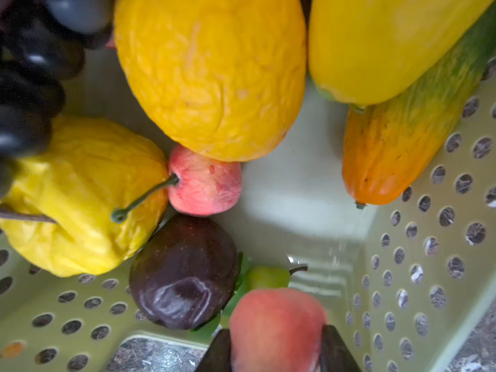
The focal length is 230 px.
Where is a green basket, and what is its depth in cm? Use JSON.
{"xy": [485, 216], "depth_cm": 8.0}
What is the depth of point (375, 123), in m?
0.103
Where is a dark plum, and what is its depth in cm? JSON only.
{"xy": [184, 270], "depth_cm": 11.3}
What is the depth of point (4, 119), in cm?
7.1
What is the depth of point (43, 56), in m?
0.073
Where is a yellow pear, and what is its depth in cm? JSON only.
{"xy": [81, 209], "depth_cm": 9.2}
